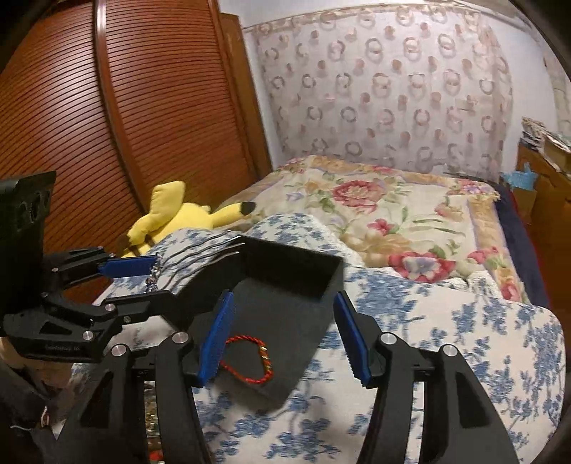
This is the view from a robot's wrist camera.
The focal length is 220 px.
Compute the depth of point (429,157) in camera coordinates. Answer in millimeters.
1478 millimetres
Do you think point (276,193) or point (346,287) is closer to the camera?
point (346,287)
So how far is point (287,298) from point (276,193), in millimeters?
870 millimetres
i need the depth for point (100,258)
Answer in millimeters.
147 millimetres
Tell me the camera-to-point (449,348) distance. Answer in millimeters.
61 millimetres
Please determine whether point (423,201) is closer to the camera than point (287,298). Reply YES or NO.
NO
